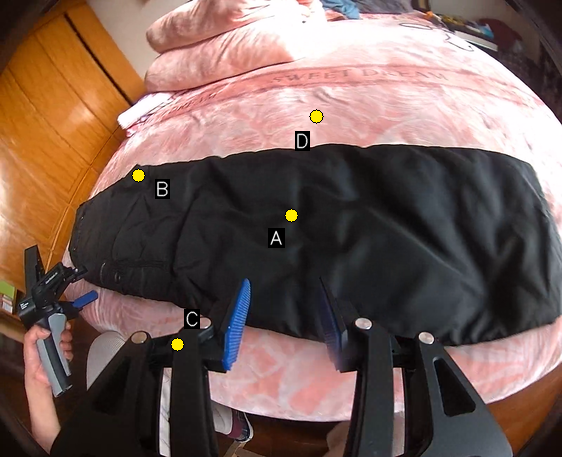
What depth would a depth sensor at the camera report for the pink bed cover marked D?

approx. 30.6 cm

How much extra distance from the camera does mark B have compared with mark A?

approx. 14.0 cm

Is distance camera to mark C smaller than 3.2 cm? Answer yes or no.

no

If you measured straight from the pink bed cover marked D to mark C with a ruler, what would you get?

approx. 34.2 cm

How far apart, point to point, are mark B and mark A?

approx. 32.9 cm

